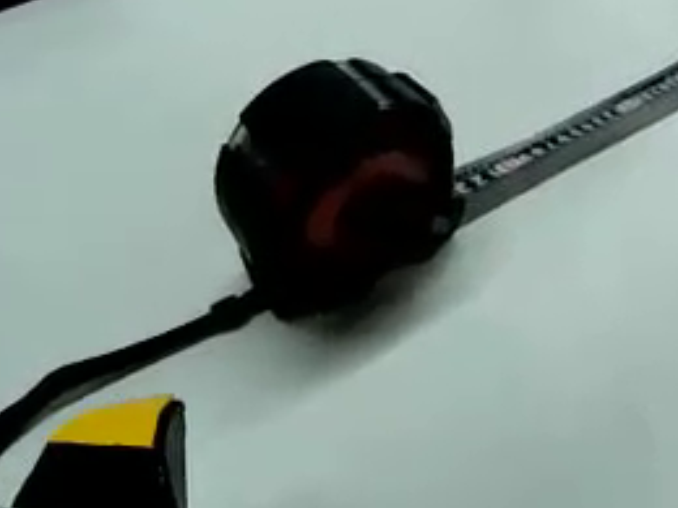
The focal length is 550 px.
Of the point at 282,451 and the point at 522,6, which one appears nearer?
the point at 282,451

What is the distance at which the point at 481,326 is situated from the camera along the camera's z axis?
209 millimetres

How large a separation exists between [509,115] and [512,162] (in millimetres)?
54

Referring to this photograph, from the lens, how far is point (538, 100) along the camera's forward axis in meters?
0.30

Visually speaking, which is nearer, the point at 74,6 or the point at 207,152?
the point at 207,152

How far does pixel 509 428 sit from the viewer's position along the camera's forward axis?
0.593 feet

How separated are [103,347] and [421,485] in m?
0.13

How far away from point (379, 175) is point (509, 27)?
26.1 centimetres

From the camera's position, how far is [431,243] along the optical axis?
0.723 feet

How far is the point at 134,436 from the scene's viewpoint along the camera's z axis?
3.88 inches

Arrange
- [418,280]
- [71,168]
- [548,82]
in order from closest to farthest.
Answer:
[418,280], [71,168], [548,82]

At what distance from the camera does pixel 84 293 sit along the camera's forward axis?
224 millimetres

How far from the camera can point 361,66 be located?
18.0 cm

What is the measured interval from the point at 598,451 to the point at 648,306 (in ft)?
0.24

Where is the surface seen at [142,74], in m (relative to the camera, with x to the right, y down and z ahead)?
(-0.133, -0.108, 0.330)

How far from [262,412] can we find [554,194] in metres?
0.17

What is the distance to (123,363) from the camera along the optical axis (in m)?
0.20

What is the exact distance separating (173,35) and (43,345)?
0.802 feet

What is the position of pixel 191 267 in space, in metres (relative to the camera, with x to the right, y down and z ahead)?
(-0.064, 0.007, 0.232)

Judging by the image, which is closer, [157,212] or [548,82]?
[157,212]

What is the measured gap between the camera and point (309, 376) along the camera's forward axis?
7.83 inches

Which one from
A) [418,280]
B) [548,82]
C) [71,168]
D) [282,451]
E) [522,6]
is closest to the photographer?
[282,451]

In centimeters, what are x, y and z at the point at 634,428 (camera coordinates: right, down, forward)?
(10.2, 6.9, 17.4)
